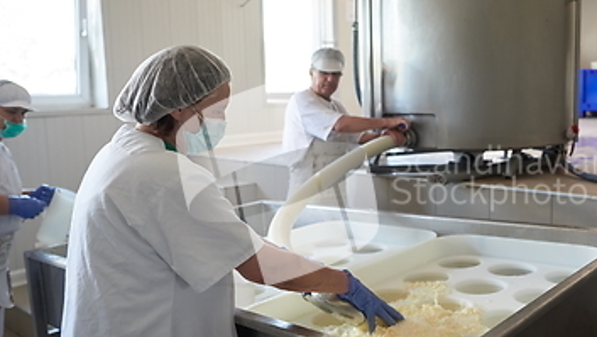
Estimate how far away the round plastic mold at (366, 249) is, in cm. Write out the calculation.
Opposite edges: (352, 250), (383, 249)
Actual size ≈ 10.1 cm
Size in the image = √((383 − 352)² + (250 − 249)²) = 31 px
Focal length ≈ 570 px
Distance = focal length × actual size ÷ size in the image = 570 × 10.1 ÷ 31 = 185.7 cm
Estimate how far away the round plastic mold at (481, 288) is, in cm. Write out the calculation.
Opposite edges: (455, 287), (502, 287)
Actual size ≈ 12.9 cm
Size in the image = 502 − 455 = 47 px
Distance = focal length × actual size ÷ size in the image = 570 × 12.9 ÷ 47 = 156.4 cm
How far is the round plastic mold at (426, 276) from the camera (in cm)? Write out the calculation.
Opposite edges: (404, 278), (448, 276)
Actual size ≈ 12.6 cm
Size in the image = √((448 − 404)² + (278 − 276)²) = 44 px
Distance = focal length × actual size ÷ size in the image = 570 × 12.6 ÷ 44 = 163.2 cm
